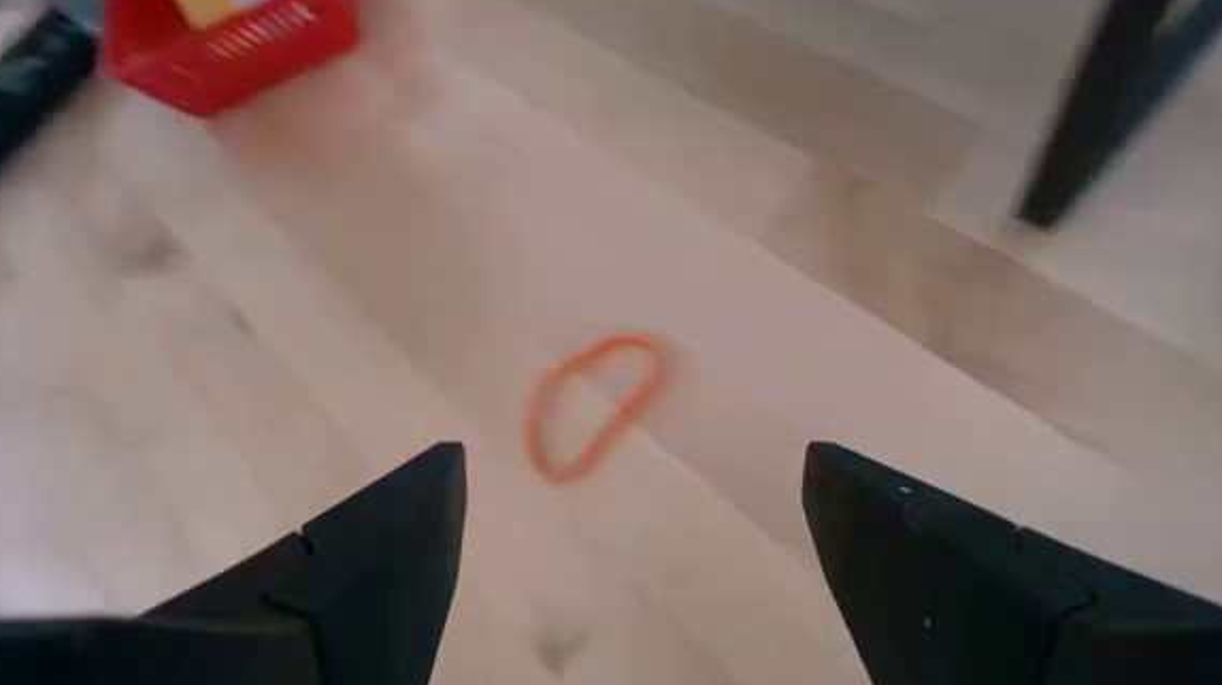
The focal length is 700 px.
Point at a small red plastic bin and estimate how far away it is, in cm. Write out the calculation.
Pixel: (205, 69)
Edges: (105, 46), (352, 46)
Size in pixels = 352 − 105 = 247 px
Physical size ≈ 14.5 cm
Distance = focal length × physical size ÷ size in pixels = 700 × 14.5 ÷ 247 = 41.1 cm
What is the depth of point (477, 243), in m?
0.347
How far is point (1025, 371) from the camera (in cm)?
25.0
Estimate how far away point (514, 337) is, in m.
0.322
